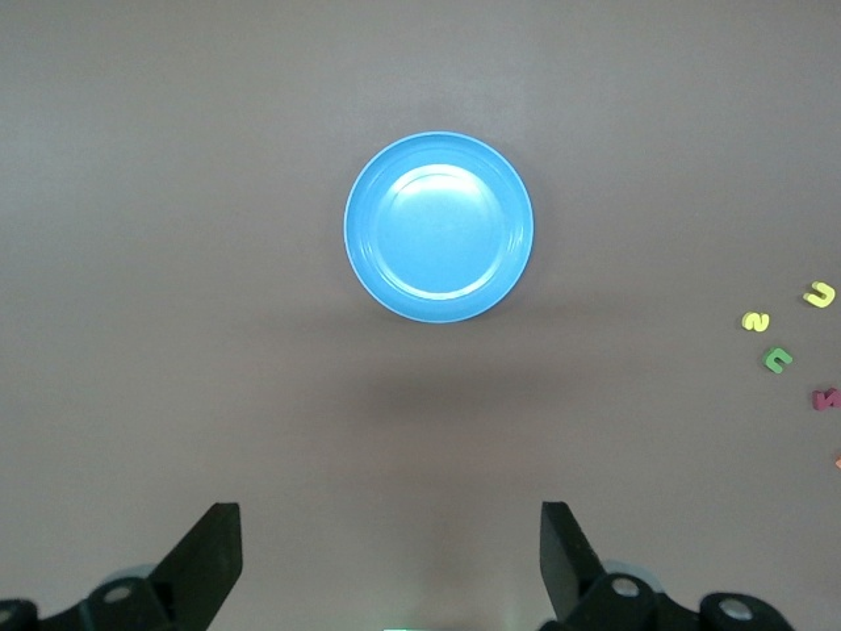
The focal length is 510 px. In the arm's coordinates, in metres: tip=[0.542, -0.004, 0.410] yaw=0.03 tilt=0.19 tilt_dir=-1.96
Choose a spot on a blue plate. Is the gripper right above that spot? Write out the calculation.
Blue plate: at (439, 224)
Going straight down, the gripper lands at: (443, 282)
Offset right in the picture ~ -0.004 m
Offset up in the picture ~ 0.062 m
Picture right, in the arm's axes = (cos(yaw), sin(yaw)) = (cos(0.03), sin(0.03)) = (1.000, 0.030)
Picture up, in the arm's axes = (-sin(yaw), cos(yaw)) = (-0.030, 1.000)
Move = offset right * picture right + offset up * picture up = -0.004 * (1.000, 0.030) + 0.062 * (-0.030, 1.000) = (-0.006, 0.062) m
Target = tip + move = (0.542, -0.004) + (-0.006, 0.062) = (0.536, 0.058) m
Length of the move = sqrt((-0.006)**2 + 0.062**2) = 0.062 m
Lined up (within 0.02 m)? 0.062 >= 0.02, so no
